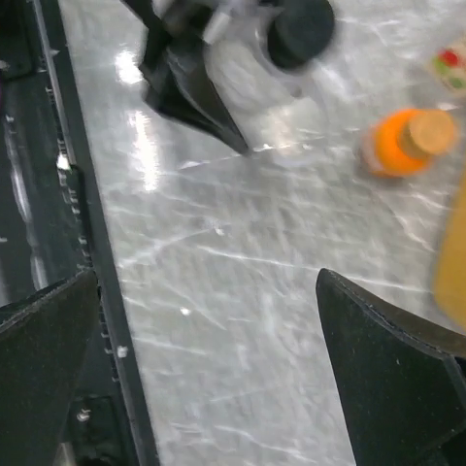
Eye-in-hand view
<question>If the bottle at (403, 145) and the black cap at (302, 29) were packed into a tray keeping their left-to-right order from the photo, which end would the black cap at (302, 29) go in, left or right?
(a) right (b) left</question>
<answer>b</answer>
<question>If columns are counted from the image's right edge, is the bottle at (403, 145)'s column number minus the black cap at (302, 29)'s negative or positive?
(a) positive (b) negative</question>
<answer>b</answer>
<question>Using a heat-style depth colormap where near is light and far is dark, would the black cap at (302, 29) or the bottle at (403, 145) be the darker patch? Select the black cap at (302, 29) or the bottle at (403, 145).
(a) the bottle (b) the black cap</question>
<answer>a</answer>
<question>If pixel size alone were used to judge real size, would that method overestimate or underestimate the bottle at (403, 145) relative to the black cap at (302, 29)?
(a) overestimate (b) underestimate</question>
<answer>b</answer>
